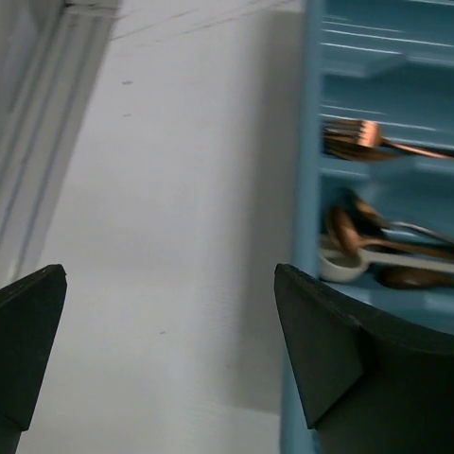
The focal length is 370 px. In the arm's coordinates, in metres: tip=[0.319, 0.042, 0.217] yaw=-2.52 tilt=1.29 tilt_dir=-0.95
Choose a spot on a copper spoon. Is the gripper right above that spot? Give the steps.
Copper spoon: pixel (402, 278)
Going straight down, the gripper lands at: (173, 337)
Error right in the picture ≈ 0.204 m
Error up in the picture ≈ 0.044 m
Picture right, in the arm's axes = (cos(yaw), sin(yaw)) = (cos(-2.52), sin(-2.52)) = (-0.813, -0.582)
Picture up, in the arm's axes = (-sin(yaw), cos(yaw)) = (0.582, -0.813)
Move = error right × picture right + error up × picture up = 0.204 × (-0.813, -0.582) + 0.044 × (0.582, -0.813) = (-0.140, -0.154) m
Goal = tip + move = (0.319, 0.042) + (-0.140, -0.154) = (0.179, -0.112) m
Length of the move = √((-0.140)² + (-0.154)²) = 0.208 m
Lined up (within 0.02 m)? 0.208 ≥ 0.02, so no
